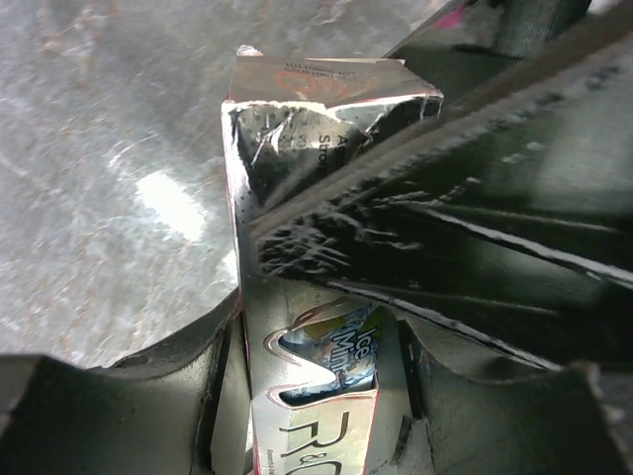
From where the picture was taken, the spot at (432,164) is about 6 cm away.
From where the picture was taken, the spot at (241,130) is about 8 cm away.
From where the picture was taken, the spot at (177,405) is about 6 cm away.
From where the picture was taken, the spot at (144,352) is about 8 cm away.
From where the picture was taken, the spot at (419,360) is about 8 cm away.
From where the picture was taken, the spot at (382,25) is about 20 cm away.
